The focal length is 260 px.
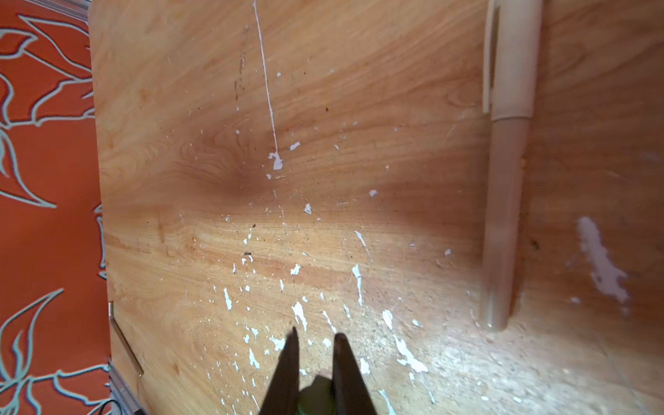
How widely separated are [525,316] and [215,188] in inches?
9.63

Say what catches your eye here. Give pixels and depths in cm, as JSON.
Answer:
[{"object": "tan pen", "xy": [508, 158], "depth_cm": 10.4}]

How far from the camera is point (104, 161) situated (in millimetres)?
484

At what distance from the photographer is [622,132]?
9.3 cm

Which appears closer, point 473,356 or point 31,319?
point 473,356

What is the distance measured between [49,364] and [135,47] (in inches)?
23.82

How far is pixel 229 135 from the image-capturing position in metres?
0.229

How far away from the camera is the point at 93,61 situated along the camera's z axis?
1.620 feet

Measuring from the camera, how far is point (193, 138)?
26.8cm

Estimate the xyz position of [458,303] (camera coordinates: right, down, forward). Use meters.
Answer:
(0.059, 0.042, 0.126)

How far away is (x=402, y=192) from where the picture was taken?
13.8 cm

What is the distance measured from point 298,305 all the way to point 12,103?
2.278 feet

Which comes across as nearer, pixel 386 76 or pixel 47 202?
pixel 386 76

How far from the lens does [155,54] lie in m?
0.315

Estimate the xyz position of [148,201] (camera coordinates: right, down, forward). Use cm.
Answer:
(-26.6, -0.9, 35.6)

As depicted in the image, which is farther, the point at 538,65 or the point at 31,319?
the point at 31,319

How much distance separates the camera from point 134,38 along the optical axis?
35.5 centimetres

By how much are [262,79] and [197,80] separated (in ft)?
0.353
